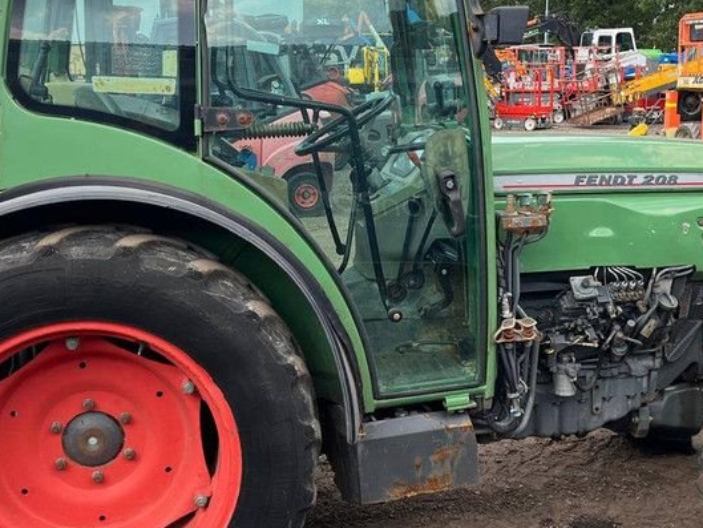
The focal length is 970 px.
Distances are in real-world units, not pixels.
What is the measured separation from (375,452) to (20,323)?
114 cm

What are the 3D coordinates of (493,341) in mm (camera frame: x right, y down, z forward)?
(479, 258, 3240)

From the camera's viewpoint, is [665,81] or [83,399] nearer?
[83,399]

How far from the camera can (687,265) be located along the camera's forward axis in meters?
3.58

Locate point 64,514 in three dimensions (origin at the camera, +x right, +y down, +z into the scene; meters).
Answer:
(-0.86, 0.75, 3.02)

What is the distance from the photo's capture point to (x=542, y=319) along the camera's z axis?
3547mm

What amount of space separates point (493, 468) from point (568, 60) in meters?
24.7

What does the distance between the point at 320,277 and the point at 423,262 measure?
394mm

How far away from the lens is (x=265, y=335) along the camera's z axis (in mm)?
2799

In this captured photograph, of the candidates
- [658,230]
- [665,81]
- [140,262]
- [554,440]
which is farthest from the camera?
[665,81]

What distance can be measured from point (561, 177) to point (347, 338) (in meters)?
1.09

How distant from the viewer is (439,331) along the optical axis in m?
3.24

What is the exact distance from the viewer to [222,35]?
2.87 m

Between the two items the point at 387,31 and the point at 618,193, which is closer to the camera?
the point at 387,31

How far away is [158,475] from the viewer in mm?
3031

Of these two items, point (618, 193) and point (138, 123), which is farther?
point (618, 193)

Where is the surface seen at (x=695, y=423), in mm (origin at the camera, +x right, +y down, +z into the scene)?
(1363, 631, 3780)

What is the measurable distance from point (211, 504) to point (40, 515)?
20.7 inches

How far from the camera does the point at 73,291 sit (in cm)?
270

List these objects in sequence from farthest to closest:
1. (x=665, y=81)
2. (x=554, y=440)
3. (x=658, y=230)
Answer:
(x=665, y=81)
(x=554, y=440)
(x=658, y=230)

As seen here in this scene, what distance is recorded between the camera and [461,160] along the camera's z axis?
10.2ft

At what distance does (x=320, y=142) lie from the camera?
3.01 m

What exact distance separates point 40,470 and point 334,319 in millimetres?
990
